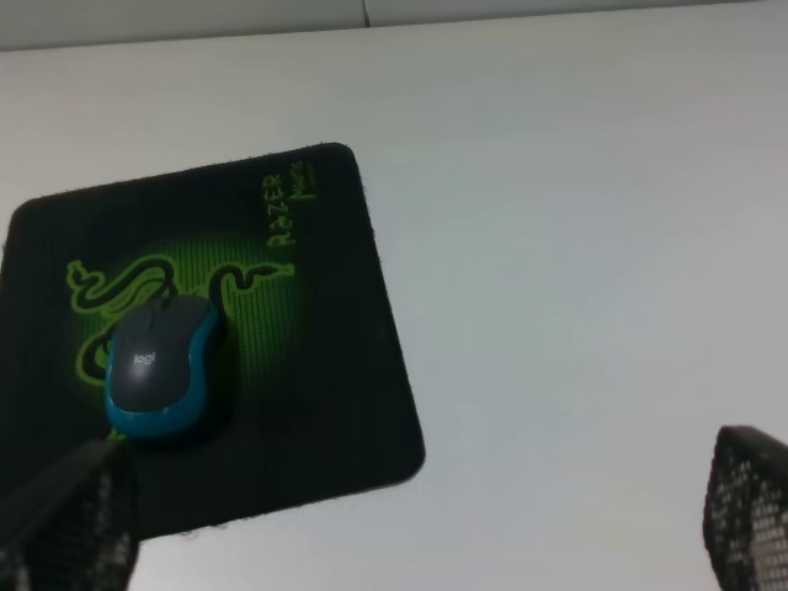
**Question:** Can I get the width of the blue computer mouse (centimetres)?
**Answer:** around 5.3 centimeters

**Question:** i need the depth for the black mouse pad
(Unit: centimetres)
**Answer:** around 41.5 centimeters

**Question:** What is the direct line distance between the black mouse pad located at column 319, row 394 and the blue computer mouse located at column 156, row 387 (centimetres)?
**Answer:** around 8.6 centimeters

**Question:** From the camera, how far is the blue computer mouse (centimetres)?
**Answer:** around 39.0 centimeters

